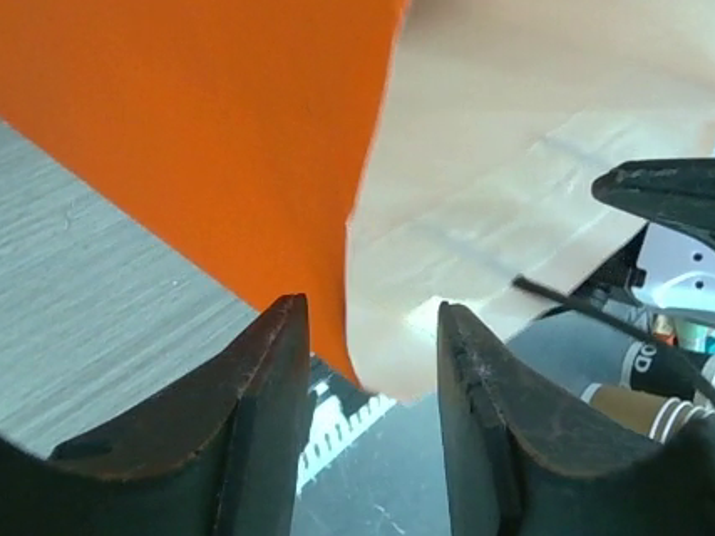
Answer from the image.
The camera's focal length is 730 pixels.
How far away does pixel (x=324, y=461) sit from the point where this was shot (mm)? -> The depth is 534 mm.
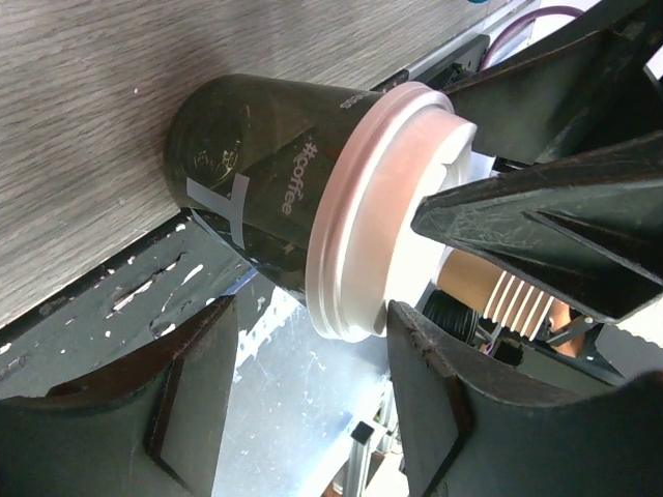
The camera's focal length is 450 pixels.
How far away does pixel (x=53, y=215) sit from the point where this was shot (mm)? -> The depth is 150 mm.
